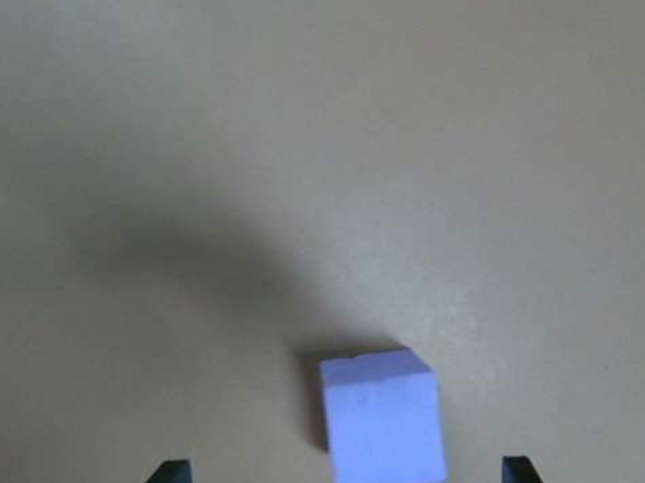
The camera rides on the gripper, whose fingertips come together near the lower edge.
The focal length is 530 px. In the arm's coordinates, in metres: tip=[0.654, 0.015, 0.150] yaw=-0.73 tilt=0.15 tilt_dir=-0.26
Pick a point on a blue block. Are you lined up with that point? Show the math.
Blue block: at (378, 394)
Where the gripper would land: (330, 377)
Error right in the image: about 0.024 m
Error up in the image: about -0.007 m
Image right, in the arm's axes = (cos(yaw), sin(yaw)) = (cos(-0.73), sin(-0.73)) = (0.745, -0.667)
Image up, in the arm's axes = (-sin(yaw), cos(yaw)) = (0.667, 0.745)
Move = error right * image right + error up * image up = 0.024 * (0.745, -0.667) + (-0.007) * (0.667, 0.745) = (0.013, -0.021) m
New position = tip + move = (0.654, 0.015) + (0.013, -0.021) = (0.667, -0.006) m
Distance to move = sqrt(0.013^2 + (-0.021)^2) = 0.025 m
Lined up (within 0.02 m)? 0.025 >= 0.02, so no
